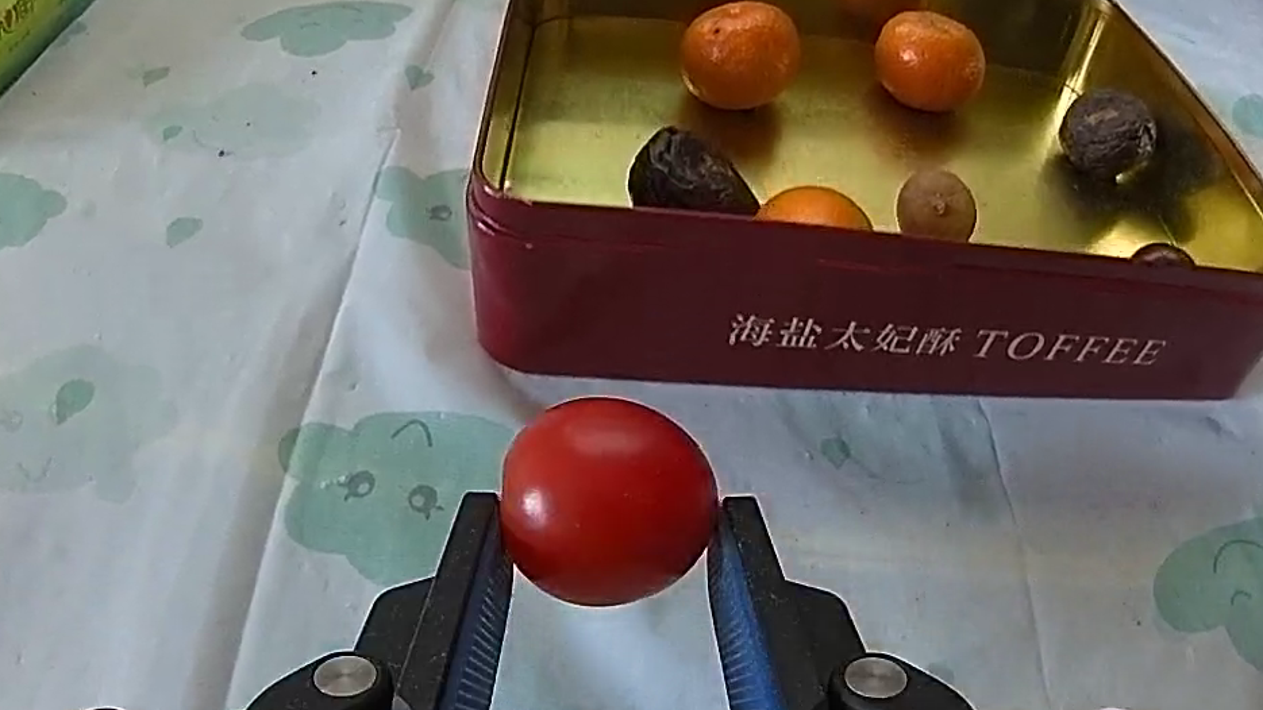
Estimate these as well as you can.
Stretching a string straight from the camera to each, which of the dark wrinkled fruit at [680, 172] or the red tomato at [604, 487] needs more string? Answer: the dark wrinkled fruit
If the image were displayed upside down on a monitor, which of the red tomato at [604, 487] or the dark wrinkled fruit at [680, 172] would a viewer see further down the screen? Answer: the dark wrinkled fruit
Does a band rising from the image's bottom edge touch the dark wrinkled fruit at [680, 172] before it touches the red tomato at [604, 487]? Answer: no
